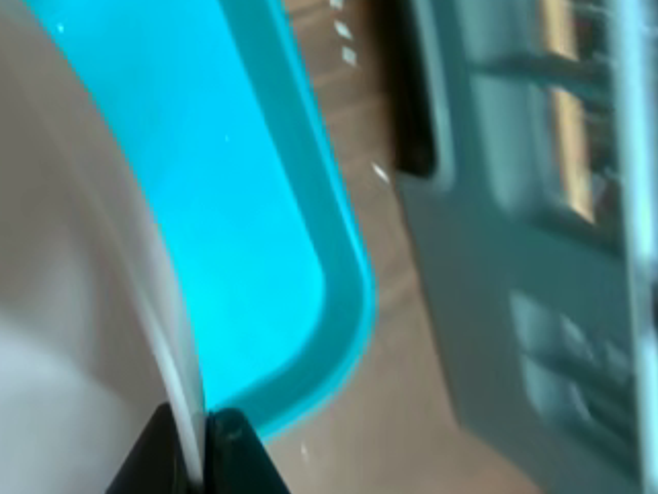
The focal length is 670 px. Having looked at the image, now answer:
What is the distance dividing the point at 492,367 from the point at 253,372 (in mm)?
99

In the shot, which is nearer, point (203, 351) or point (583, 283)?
point (583, 283)

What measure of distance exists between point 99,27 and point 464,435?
272mm

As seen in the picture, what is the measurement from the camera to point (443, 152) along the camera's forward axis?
241mm

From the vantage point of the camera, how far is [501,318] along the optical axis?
0.27 meters

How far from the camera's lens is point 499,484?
0.39 metres

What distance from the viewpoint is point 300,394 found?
0.28 m

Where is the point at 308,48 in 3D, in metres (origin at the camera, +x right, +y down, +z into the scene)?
(-0.008, -0.071, 0.237)

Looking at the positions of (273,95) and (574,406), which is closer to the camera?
(273,95)

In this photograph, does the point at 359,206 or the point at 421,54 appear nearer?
the point at 421,54

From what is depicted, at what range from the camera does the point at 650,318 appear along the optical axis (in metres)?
0.21

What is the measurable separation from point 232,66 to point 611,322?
0.466ft

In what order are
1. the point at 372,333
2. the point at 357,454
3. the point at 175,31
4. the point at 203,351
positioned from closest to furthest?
1. the point at 175,31
2. the point at 203,351
3. the point at 372,333
4. the point at 357,454

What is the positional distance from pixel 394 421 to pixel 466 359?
50mm

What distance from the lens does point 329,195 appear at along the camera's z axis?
0.811 ft

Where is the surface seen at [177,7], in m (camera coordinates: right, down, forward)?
(-0.048, -0.077, 0.205)

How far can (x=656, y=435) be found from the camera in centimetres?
23.7

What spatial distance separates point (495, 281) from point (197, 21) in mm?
142

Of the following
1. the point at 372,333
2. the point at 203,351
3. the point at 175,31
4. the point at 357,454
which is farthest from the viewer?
the point at 357,454

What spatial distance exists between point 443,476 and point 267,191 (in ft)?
0.65

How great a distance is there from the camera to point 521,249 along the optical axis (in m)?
0.24

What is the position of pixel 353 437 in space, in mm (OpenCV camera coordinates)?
(10, 88, 325)

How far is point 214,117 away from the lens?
8.89 inches
